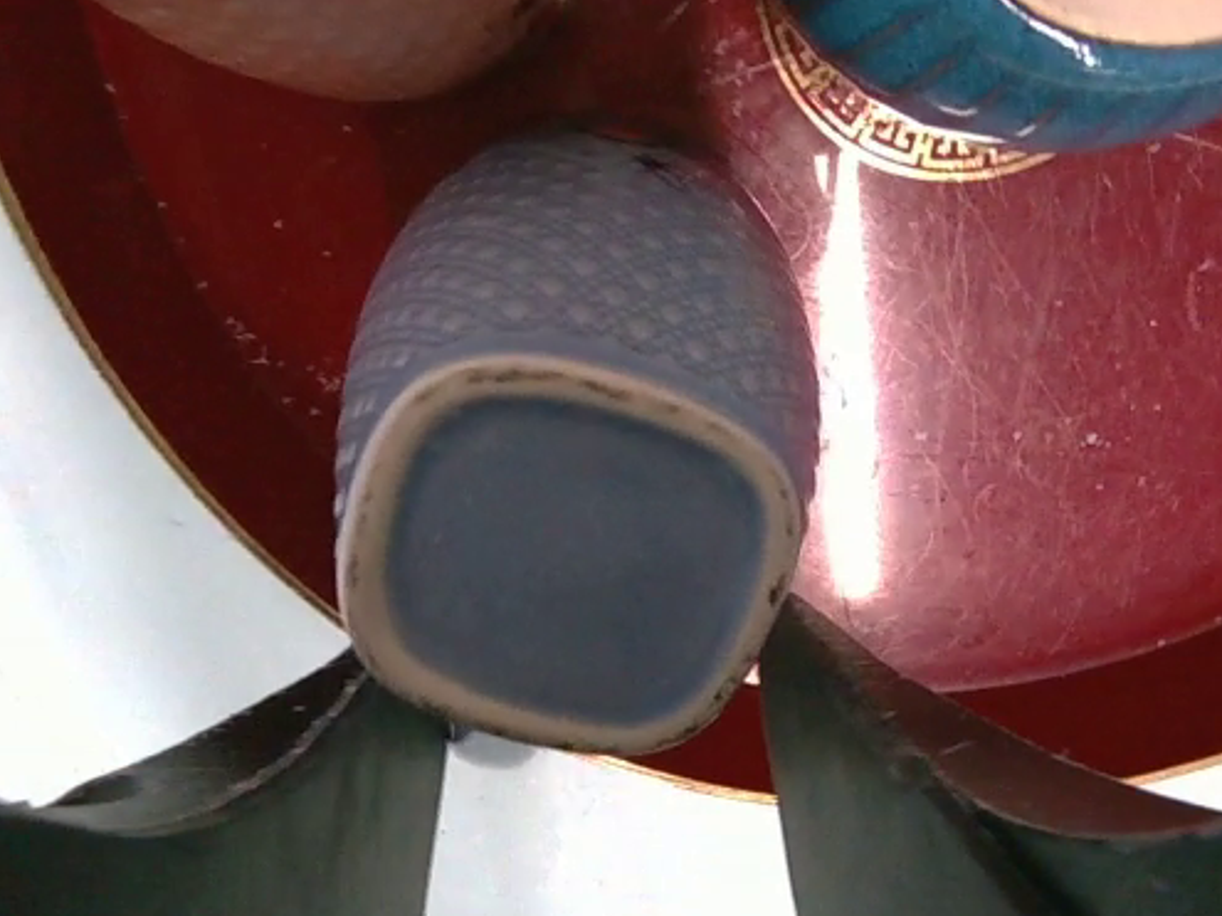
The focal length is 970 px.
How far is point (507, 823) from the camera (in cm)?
22.4
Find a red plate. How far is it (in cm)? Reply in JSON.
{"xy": [1109, 369], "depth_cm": 17.3}
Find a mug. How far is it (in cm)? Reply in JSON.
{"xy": [578, 413], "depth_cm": 8.5}
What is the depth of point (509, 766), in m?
0.217
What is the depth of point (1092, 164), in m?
0.159
